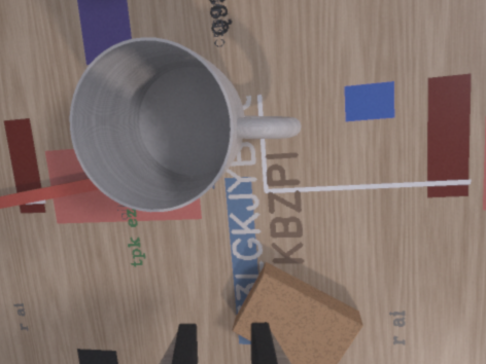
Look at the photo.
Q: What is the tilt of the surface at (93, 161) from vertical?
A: Approximately 1 deg
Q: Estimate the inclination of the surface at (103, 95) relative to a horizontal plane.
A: Approximately 88 deg
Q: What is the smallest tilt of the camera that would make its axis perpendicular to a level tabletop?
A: Approximately 13 deg
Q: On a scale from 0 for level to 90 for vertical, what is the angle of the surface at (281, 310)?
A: Approximately 0 deg
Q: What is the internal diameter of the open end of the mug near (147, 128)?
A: Approximately 8.0 centimeters
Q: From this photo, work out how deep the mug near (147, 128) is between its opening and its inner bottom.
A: Approximately 7.2 centimeters
